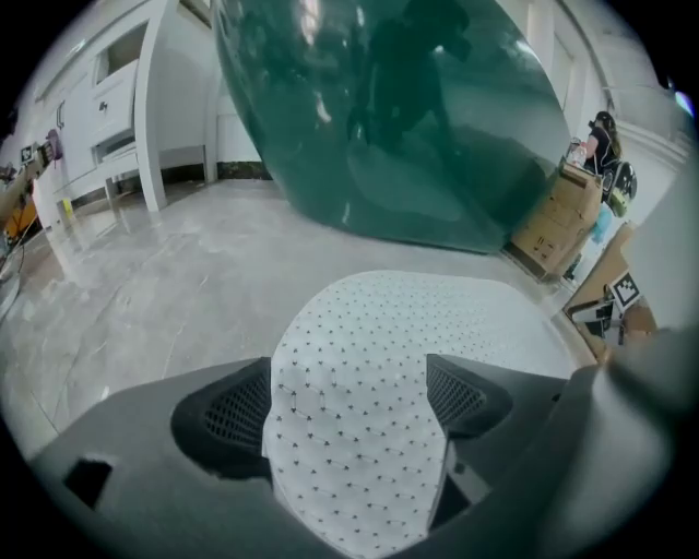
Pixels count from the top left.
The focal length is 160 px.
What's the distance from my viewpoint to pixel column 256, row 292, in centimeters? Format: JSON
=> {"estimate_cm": 19.5}
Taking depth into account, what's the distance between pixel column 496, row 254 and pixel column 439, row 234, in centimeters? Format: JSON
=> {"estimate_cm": 47.6}
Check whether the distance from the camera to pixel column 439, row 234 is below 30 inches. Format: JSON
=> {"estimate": true}
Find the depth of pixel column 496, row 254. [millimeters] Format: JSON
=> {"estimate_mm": 596}
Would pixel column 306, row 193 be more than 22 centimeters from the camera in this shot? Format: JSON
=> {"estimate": true}
